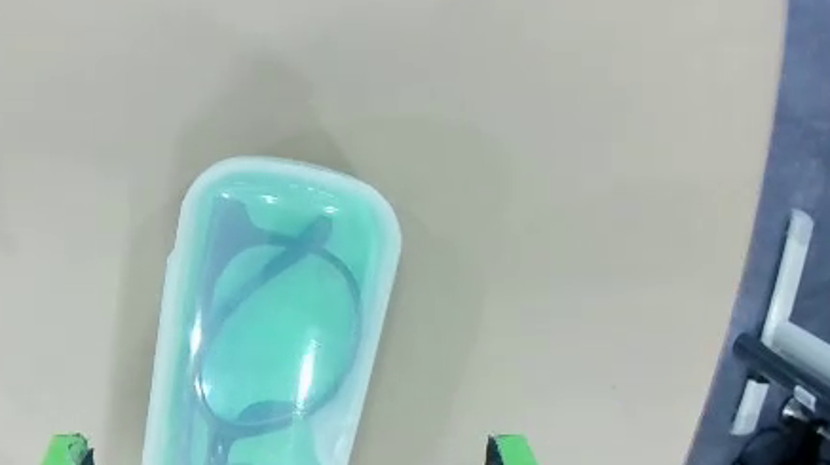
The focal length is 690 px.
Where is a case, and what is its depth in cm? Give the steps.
Position in the image: (268, 388)
Edge pixels: (152, 382), (355, 431)
Span in pixels = sqrt((355 - 152)**2 + (431 - 382)**2) = 209 px
Actual span ~ 6.3 cm
Depth = focal length * actual span / span in pixels = 690 * 6.3 / 209 = 20.8 cm
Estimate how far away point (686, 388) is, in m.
0.239
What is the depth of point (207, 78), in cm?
19.3
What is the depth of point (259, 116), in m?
0.197
